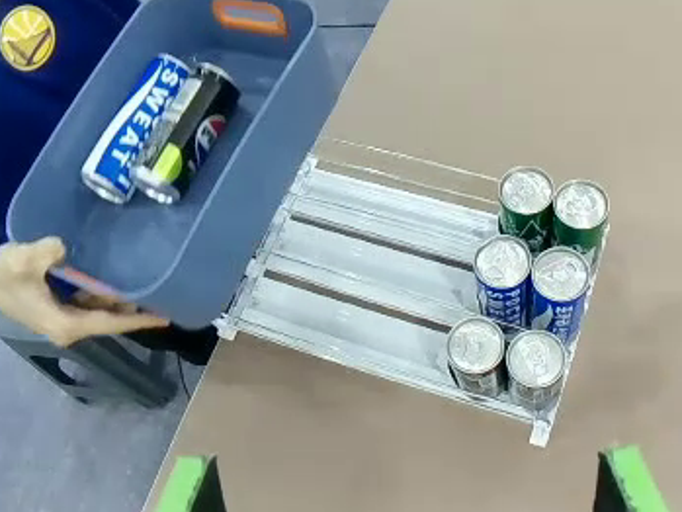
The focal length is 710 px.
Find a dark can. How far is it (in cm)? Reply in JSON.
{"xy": [206, 102], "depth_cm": 63.4}
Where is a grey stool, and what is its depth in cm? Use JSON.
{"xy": [116, 368], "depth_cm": 150.2}
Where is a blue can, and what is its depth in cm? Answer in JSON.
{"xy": [106, 170], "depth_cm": 61.6}
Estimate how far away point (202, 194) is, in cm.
64.9
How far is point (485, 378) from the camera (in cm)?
61.4
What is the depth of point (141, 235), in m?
0.65
